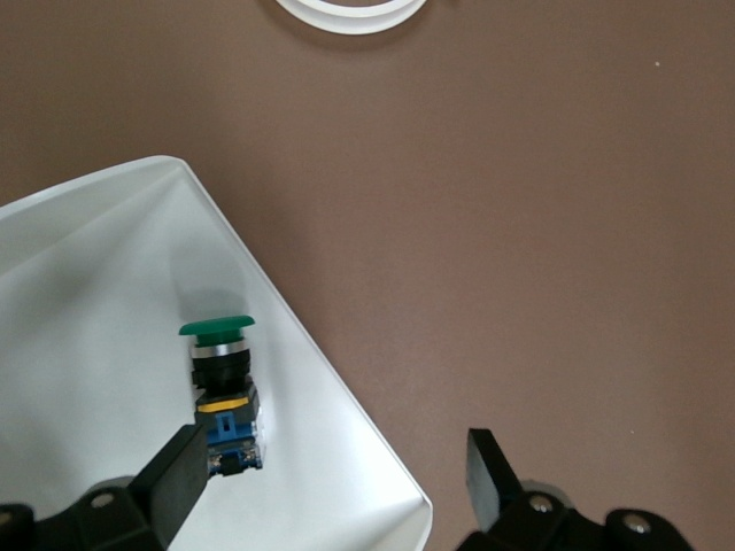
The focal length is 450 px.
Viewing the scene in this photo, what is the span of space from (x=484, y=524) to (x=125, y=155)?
1.096 ft

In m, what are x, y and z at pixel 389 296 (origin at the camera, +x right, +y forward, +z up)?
(0.015, 0.352, -0.015)

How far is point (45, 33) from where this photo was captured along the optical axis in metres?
0.32

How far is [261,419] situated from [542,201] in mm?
283

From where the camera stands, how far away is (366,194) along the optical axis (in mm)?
353

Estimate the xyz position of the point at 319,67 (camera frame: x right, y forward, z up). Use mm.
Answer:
(-40, 353, 168)

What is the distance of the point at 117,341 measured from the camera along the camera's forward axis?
0.25m

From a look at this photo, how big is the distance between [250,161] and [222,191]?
32 millimetres

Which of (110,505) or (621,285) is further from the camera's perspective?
(621,285)

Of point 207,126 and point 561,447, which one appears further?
point 561,447

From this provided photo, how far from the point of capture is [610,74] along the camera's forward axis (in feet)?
1.29

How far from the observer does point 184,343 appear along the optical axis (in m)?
0.25

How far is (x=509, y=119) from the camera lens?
37.5cm

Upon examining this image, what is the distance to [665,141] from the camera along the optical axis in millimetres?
397

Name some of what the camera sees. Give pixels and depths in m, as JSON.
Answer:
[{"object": "button", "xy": [224, 396], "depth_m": 0.221}]

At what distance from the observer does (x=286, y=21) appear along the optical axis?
0.35 meters

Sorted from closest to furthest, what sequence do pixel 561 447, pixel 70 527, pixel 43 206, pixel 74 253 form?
pixel 70 527, pixel 43 206, pixel 74 253, pixel 561 447

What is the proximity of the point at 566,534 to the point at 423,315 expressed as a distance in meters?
0.26
